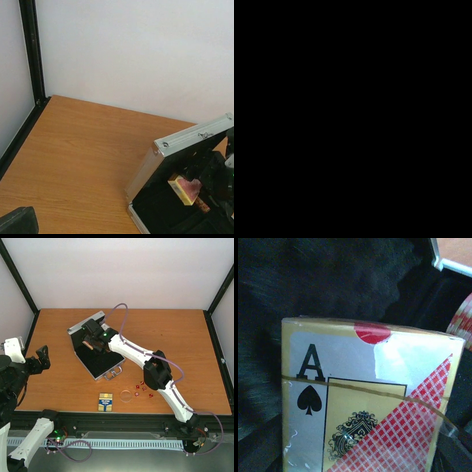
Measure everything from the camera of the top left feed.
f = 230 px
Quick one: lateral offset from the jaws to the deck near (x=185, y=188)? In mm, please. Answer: 89 mm to the right
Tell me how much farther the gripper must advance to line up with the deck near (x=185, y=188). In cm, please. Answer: Around 28.7 cm
